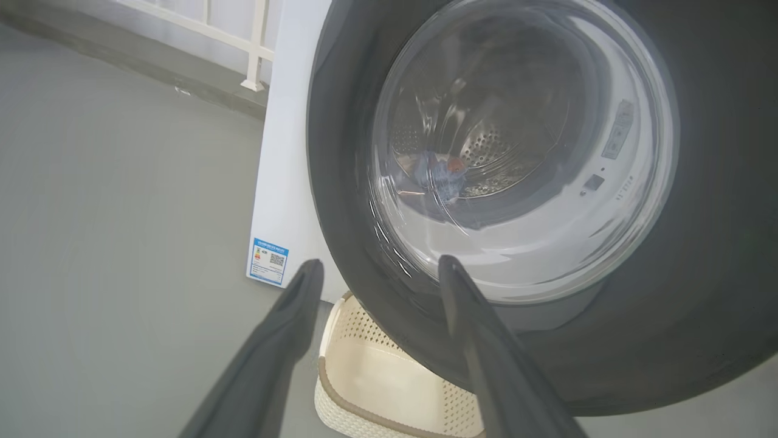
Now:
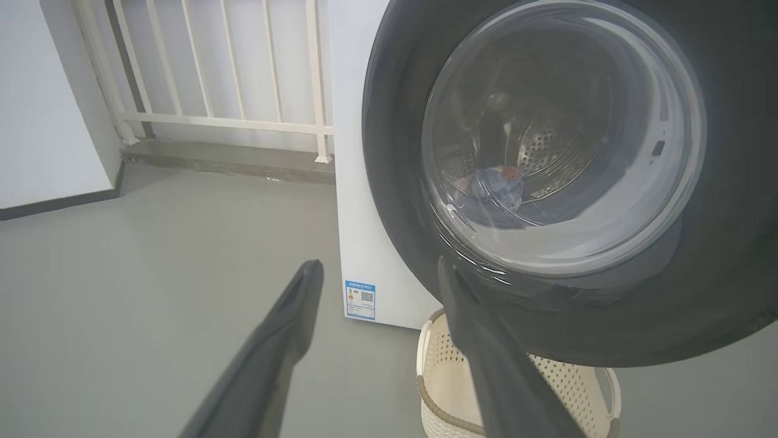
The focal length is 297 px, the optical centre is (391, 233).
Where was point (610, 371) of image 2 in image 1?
hidden
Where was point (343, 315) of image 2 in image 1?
[245, 274]
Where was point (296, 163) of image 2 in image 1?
[216, 80]
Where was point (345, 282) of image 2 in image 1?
[254, 240]
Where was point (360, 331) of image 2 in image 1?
[262, 295]
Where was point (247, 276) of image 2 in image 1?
[128, 206]
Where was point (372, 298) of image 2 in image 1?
[283, 262]
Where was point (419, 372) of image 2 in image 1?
[322, 353]
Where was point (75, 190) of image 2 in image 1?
out of view
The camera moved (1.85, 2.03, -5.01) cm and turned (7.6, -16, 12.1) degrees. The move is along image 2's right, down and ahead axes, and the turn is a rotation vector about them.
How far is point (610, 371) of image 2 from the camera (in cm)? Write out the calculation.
Match in image 1: hidden, so can't triangulate
Depth by eye ≈ 45.3 cm
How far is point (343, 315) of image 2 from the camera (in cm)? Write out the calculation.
Match in image 1: (245, 274)
Lens distortion: small
Without the rotation = (245, 274) rotated by (-7.6, 16, -12.1) degrees = (349, 330)
Disparity in y = 330 - 315 = 15 px
Pixels from centre = 330 - 233 = 97 px
Depth = (focal length * move down - pixels from centre * move ahead) / disparity = (297 * 2.03 - 97 * (-5.01)) / 15 = (602.91 - (-485.97)) / 15 = 1088.88 / 15 = 72.6 cm
